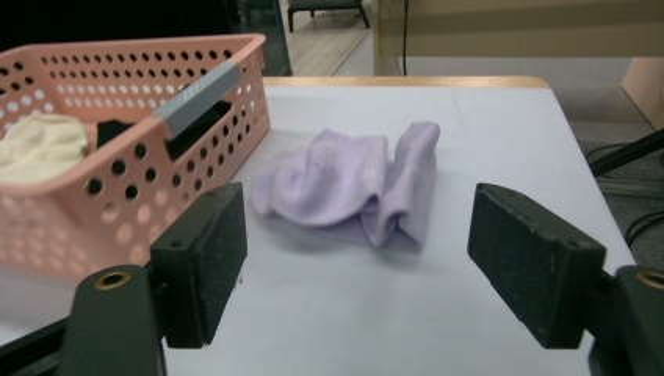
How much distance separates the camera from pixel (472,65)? It's about 205.4 centimetres away.
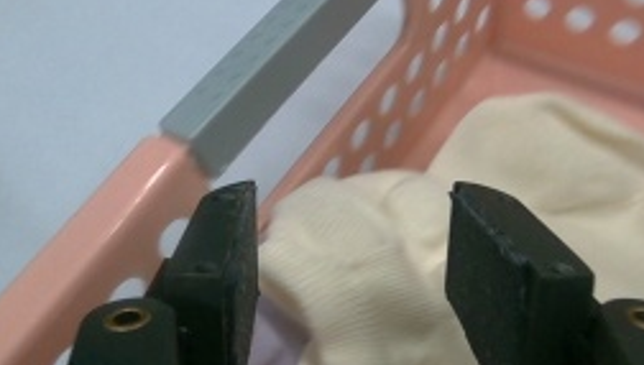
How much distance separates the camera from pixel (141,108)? It's about 23.4 centimetres away.
